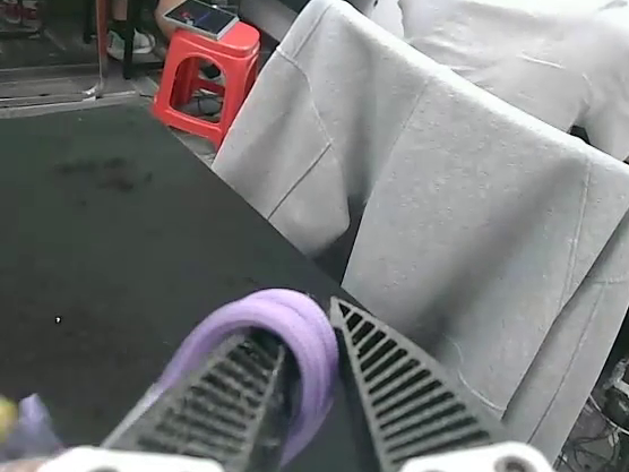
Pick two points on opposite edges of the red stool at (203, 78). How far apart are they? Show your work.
Real span ~ 35.2 cm
Edge pixels: (181, 128), (224, 35)
Span in the image = sqrt((224 - 181)**2 + (128 - 35)**2) = 102 px
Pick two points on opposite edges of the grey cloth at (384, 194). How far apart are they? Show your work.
Real span ~ 55.6 cm
Edge pixels: (240, 112), (618, 328)
Span in the image = sqrt((618 - 240)**2 + (328 - 112)**2) = 435 px
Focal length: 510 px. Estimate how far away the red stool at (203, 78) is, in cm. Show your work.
Distance = focal length * real span / span in the image = 510 * 35.2 / 102 = 176.0 cm
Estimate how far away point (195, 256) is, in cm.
55.5
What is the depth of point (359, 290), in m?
0.669
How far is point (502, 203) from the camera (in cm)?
56.6
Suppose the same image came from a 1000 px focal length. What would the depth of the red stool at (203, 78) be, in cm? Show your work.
Distance = focal length * real span / span in the image = 1000 * 35.2 / 102 = 345.1 cm
